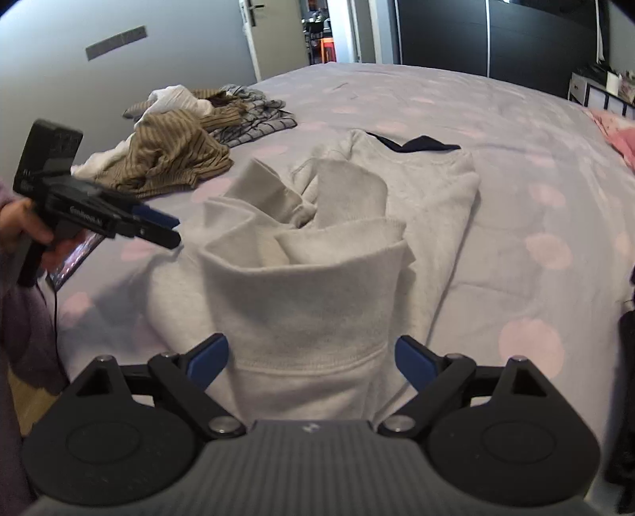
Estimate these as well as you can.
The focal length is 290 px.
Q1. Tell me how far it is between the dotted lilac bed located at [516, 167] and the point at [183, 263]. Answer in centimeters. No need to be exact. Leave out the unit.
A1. 56

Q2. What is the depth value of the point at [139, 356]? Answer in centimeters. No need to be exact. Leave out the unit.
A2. 28

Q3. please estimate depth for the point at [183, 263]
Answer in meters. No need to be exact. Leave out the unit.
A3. 0.24

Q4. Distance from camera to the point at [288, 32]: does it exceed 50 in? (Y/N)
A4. Y

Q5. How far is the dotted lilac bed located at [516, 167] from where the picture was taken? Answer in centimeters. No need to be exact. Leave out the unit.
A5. 44

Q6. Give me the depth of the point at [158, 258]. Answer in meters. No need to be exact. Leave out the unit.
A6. 0.25

